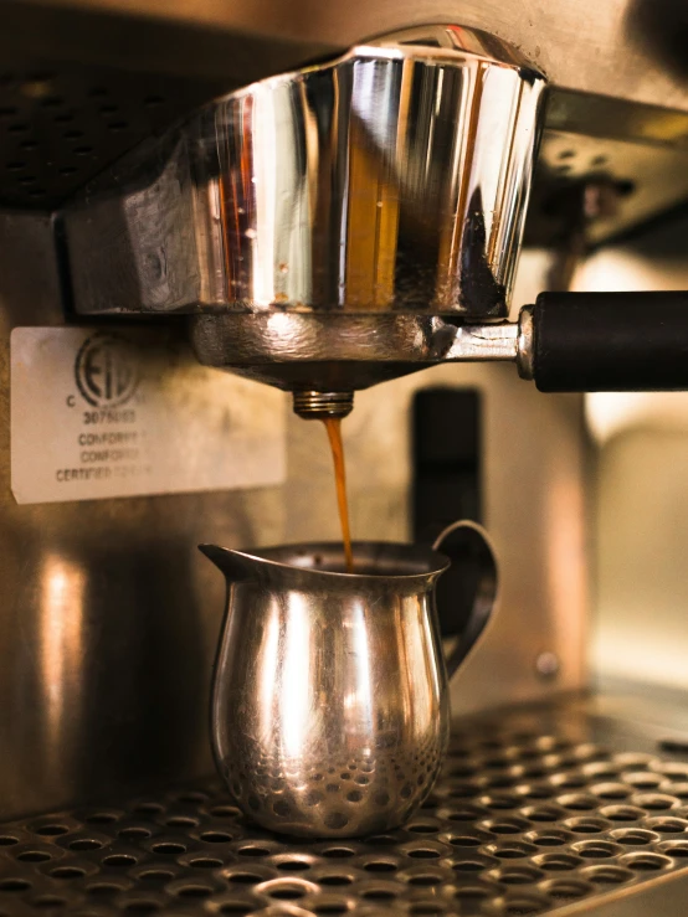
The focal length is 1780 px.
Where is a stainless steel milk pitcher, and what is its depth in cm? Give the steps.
Location: (338, 679)
Endpoints: (281, 830), (388, 545)
Apparent size = sqrt((388 - 281)^2 + (830 - 545)^2) = 304 px
Physical size ≈ 7.5 cm
Depth = focal length * physical size / apparent size = 1780 * 7.5 / 304 = 43.9 cm
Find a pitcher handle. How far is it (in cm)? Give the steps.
Location: (484, 583)
Endpoints: (453, 673), (471, 521)
Apparent size = sqrt((471 - 453)^2 + (673 - 521)^2) = 153 px
Physical size ≈ 4.3 cm
Depth = focal length * physical size / apparent size = 1780 * 4.3 / 153 = 50.0 cm
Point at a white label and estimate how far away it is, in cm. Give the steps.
Location: (134, 418)
Endpoints: (13, 401), (283, 438)
Apparent size = sqrt((283 - 13)^2 + (438 - 401)^2) = 273 px
Physical size ≈ 7.6 cm
Depth = focal length * physical size / apparent size = 1780 * 7.6 / 273 = 49.6 cm
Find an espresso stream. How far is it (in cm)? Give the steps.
Location: (340, 485)
Endpoints: (332, 417), (350, 572)
Apparent size = sqrt((350 - 332)^2 + (572 - 417)^2) = 156 px
Physical size ≈ 4.1 cm
Depth = focal length * physical size / apparent size = 1780 * 4.1 / 156 = 46.8 cm
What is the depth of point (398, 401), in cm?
55.8
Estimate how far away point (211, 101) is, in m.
0.40
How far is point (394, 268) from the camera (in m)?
0.41
